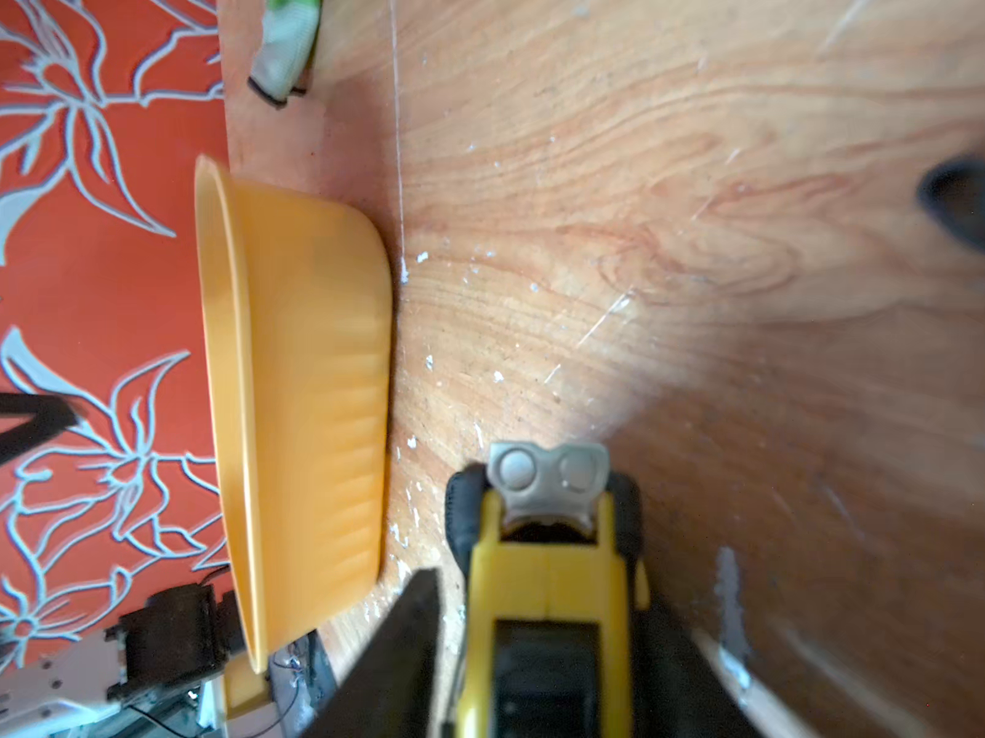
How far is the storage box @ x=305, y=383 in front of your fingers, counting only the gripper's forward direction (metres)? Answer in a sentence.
I'd say 0.088 m.
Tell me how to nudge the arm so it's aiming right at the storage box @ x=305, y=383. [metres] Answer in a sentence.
0.099 m left and 0.002 m up should do it.
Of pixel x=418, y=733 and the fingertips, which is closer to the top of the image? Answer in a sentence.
The fingertips are closer to the top edge than pixel x=418, y=733.
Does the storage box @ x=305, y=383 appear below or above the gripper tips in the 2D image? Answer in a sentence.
The storage box @ x=305, y=383 appears above the gripper tips in the 2D image.
